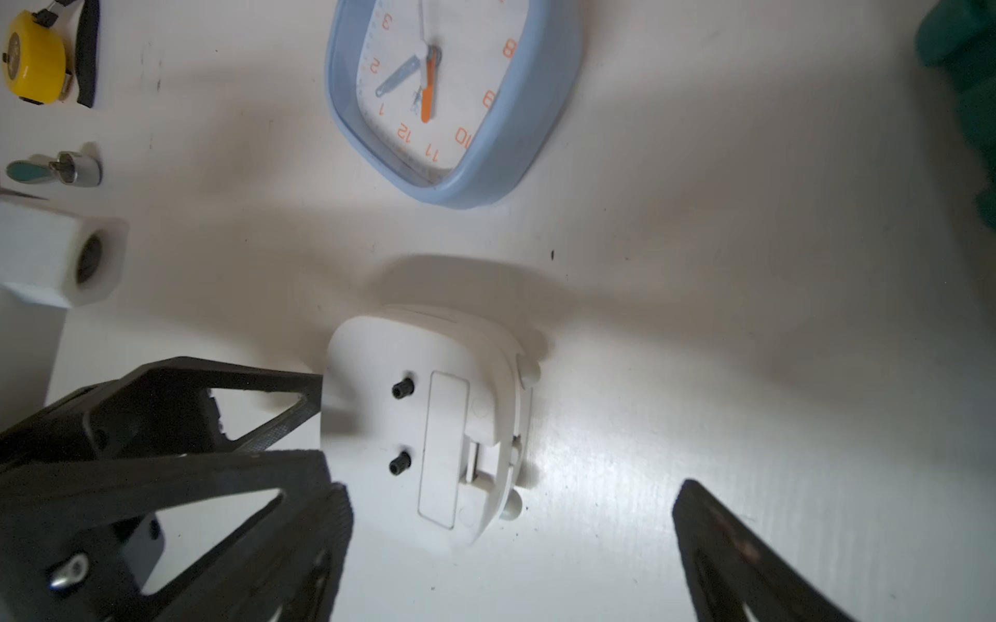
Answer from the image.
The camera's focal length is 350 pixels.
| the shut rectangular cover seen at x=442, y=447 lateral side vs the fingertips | Left |
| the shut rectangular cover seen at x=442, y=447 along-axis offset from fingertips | 4 cm |
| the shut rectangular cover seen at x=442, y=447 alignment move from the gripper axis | 3 cm left; 2 cm down |
